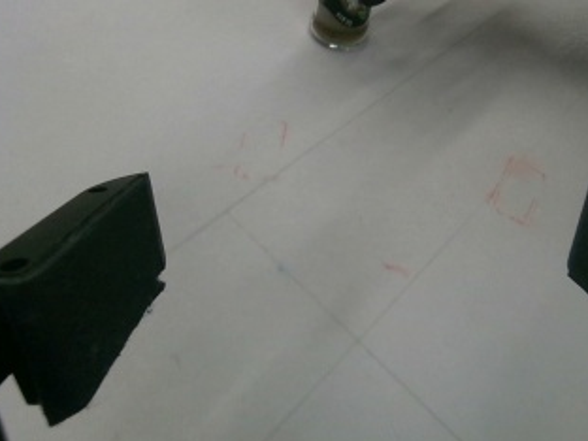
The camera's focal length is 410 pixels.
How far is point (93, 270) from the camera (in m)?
0.067
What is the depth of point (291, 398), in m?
0.172
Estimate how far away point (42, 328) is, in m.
0.057
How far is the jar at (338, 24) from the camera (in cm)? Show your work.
Physical size ≈ 3.8 cm
Opposite edges: (311, 24), (368, 24)
Apparent size = 368 - 311 = 57 px
Depth = focal length · physical size / apparent size = 410 · 3.8 / 57 = 27.3 cm
